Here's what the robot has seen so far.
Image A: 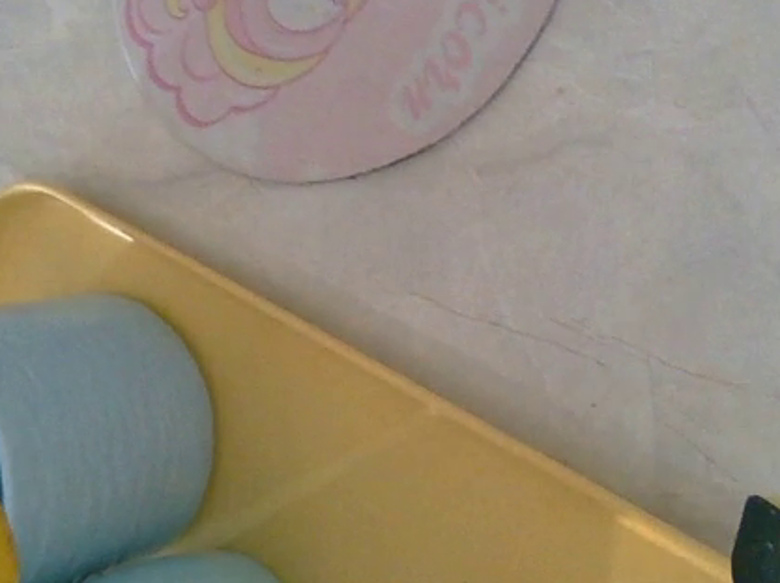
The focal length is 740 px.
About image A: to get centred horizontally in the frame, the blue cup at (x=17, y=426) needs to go right.
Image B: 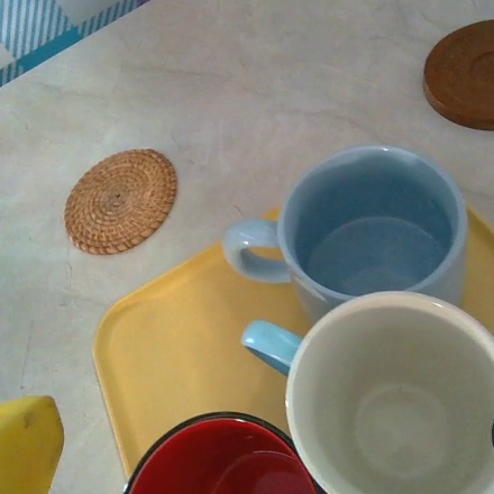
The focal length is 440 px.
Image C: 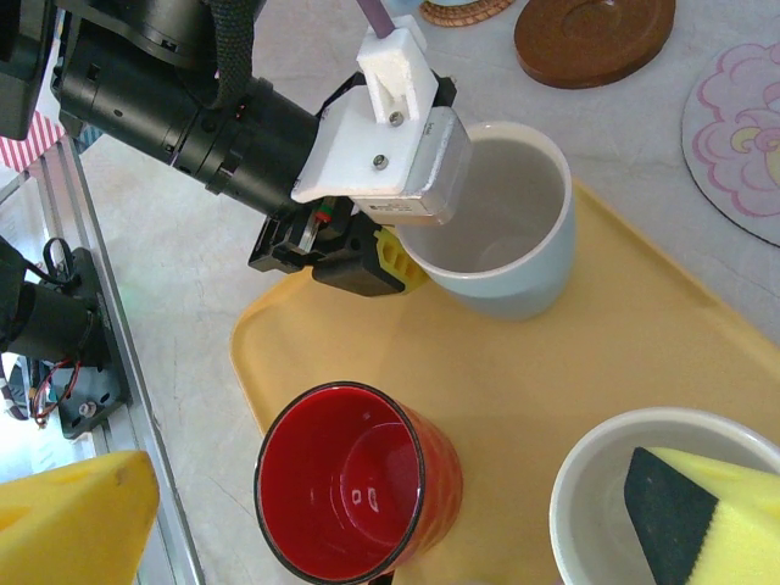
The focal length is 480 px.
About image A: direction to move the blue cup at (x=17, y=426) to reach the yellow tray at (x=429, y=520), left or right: right
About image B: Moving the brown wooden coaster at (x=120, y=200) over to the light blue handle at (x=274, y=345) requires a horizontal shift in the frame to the right.
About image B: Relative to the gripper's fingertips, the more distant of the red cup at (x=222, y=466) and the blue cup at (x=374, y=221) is the blue cup.
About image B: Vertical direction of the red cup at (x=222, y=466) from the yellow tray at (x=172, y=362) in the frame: down
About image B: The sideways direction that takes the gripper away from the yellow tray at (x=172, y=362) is right.
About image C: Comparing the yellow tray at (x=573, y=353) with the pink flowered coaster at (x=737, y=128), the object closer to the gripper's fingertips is the yellow tray.
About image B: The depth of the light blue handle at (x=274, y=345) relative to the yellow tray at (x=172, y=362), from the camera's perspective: closer.
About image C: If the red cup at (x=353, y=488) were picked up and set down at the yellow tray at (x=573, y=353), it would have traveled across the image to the right.
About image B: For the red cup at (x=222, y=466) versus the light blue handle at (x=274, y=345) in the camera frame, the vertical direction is down.
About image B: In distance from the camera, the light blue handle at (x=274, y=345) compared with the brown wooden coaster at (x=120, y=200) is closer.
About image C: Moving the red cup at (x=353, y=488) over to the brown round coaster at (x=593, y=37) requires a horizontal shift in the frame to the right.
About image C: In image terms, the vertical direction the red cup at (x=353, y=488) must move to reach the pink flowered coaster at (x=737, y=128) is up.
